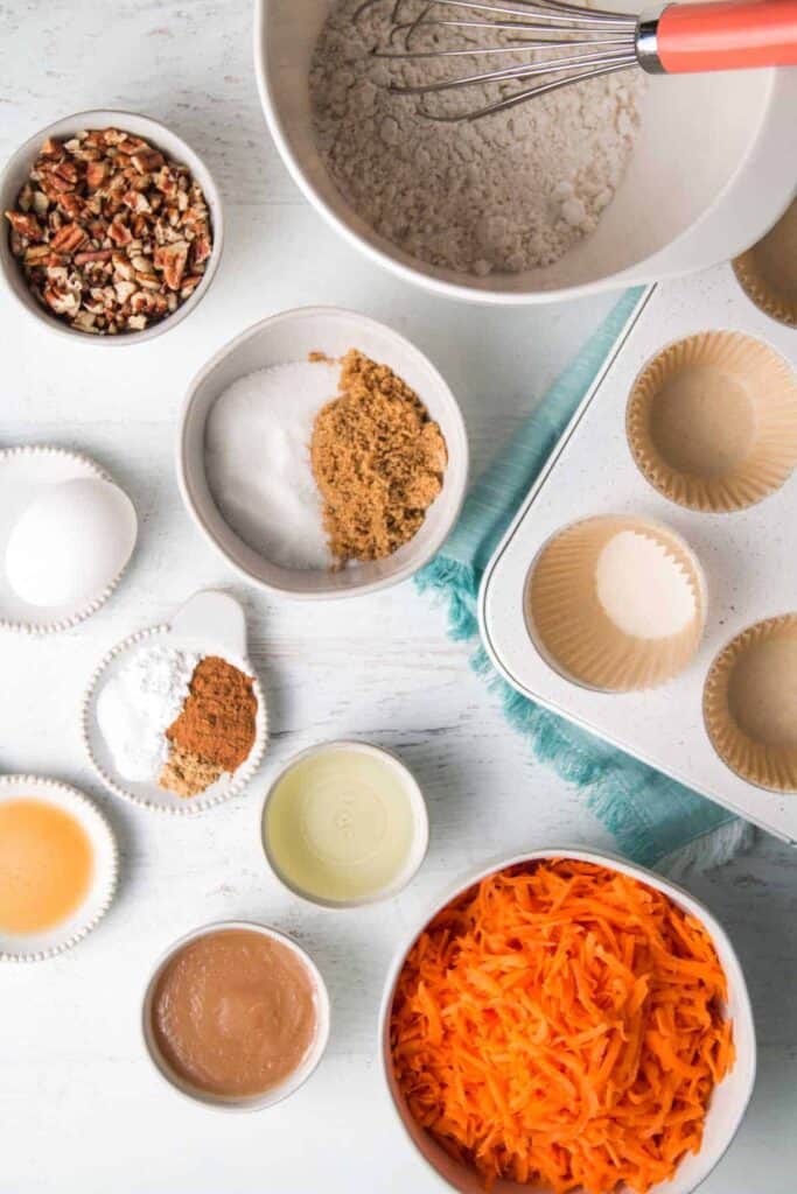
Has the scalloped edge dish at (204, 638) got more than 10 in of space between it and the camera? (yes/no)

yes

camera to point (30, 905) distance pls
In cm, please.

about 74.3 cm

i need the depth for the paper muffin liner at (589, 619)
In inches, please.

about 26.9 in

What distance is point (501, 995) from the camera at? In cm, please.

about 66.9 cm

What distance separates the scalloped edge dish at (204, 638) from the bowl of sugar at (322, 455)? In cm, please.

about 9.2 cm

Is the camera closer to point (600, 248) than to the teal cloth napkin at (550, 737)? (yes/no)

yes

